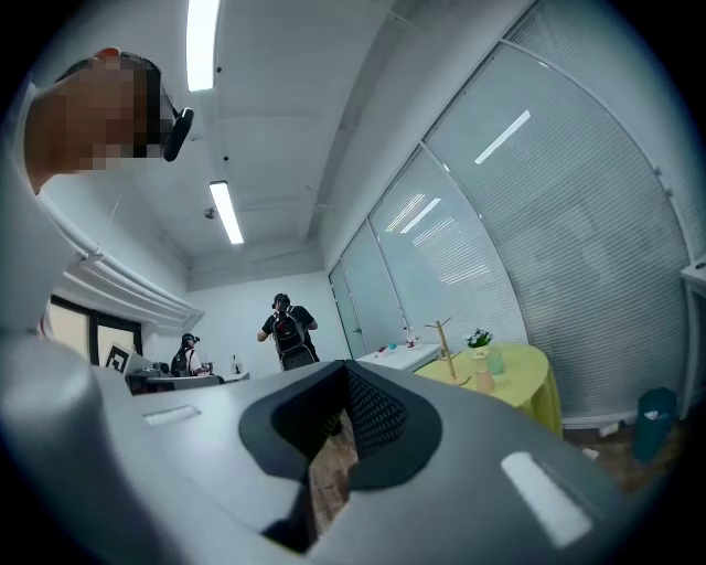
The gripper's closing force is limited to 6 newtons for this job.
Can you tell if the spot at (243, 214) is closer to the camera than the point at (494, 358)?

Nope.

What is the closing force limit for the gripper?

The gripper's closing force is limited to 6 newtons.

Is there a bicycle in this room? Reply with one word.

No

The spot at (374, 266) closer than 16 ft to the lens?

Yep.

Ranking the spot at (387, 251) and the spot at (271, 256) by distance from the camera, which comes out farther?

spot at (271, 256)

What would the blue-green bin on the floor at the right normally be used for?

It is normally used for holding trash.

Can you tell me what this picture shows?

A wide-angle view from a gripper shows a white room with people wearing headgear, long ceiling lights, glass partitions with blinds, and tables with various items on them.

